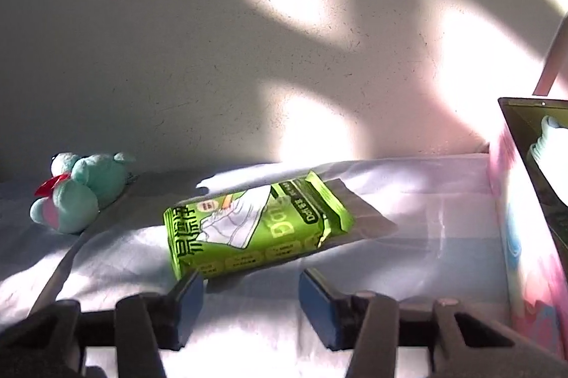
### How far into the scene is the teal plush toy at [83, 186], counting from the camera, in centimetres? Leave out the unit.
34.2

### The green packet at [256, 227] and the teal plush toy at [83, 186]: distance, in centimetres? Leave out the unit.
18.4

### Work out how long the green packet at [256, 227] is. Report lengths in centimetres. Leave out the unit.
12.6

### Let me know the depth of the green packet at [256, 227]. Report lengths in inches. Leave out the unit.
10.5

